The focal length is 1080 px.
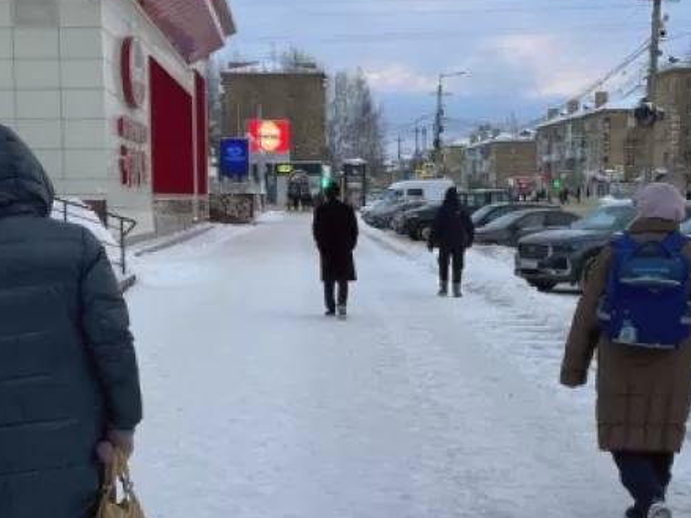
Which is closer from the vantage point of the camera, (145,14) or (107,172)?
(107,172)

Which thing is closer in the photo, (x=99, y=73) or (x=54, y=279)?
(x=54, y=279)

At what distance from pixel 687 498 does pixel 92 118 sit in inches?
922

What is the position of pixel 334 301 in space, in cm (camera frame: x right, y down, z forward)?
(-15, 57, 1435)

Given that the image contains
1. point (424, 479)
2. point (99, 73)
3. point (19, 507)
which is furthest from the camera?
point (99, 73)

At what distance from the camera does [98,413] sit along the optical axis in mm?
3195

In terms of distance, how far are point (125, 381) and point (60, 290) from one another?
329 millimetres

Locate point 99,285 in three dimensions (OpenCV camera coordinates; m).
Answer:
(-0.72, 0.08, 3.14)

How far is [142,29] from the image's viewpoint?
33916mm

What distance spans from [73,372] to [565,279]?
53.0 ft

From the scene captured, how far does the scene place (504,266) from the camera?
74.3 ft

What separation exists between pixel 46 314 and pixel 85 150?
991 inches

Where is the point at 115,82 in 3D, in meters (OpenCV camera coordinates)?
(-6.14, -4.70, 28.94)

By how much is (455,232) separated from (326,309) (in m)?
3.29

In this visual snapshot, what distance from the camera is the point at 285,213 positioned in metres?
78.9

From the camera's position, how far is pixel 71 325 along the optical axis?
3122mm

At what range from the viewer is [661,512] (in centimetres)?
493

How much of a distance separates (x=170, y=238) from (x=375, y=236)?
34.2 feet

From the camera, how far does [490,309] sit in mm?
15175

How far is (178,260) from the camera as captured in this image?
25.7m

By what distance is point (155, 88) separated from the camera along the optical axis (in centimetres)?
4170

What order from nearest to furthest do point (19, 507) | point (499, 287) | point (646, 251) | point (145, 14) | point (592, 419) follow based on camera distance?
point (19, 507) → point (646, 251) → point (592, 419) → point (499, 287) → point (145, 14)
